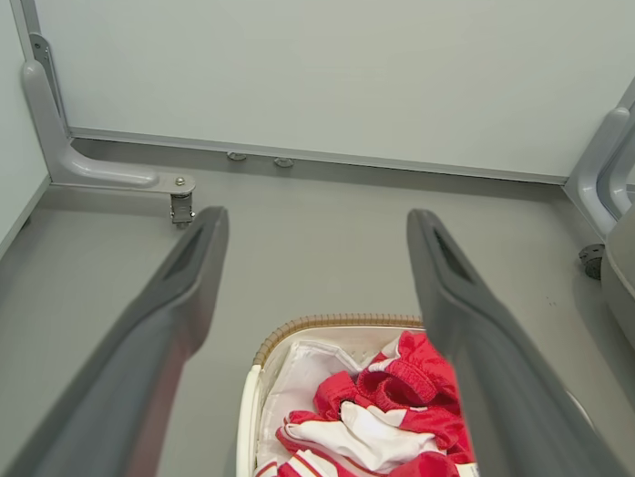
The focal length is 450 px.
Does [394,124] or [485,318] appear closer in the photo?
[485,318]

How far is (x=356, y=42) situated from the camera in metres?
0.651

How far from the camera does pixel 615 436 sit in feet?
1.909

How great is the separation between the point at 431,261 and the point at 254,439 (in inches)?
13.36

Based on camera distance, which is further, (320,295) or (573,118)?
(573,118)

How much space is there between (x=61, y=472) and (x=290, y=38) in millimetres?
671

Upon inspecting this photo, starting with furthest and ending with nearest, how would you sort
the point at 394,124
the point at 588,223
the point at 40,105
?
the point at 588,223, the point at 394,124, the point at 40,105

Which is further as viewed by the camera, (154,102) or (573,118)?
(573,118)

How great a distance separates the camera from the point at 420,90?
2.350 ft

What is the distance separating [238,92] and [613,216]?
70.8 centimetres

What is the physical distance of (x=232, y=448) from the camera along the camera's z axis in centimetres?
50.3

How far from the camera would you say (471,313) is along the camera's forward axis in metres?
0.079

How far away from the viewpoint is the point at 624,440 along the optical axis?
58.3 centimetres

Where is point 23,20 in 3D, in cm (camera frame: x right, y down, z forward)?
(-35.9, -26.5, 50.1)

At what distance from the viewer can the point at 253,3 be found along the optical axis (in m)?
0.600

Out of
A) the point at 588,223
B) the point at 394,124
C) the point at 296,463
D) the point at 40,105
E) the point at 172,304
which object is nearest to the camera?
the point at 172,304

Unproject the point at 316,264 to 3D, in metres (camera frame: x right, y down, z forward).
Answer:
(0.000, 0.039, 0.707)

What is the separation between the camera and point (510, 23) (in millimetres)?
649

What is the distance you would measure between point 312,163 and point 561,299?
501mm

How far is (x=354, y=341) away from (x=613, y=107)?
25.63 inches

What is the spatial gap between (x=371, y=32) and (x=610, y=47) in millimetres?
391

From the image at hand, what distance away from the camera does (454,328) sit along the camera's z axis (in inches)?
3.26

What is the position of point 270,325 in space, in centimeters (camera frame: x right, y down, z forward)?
(-6.4, 11.7, 61.8)
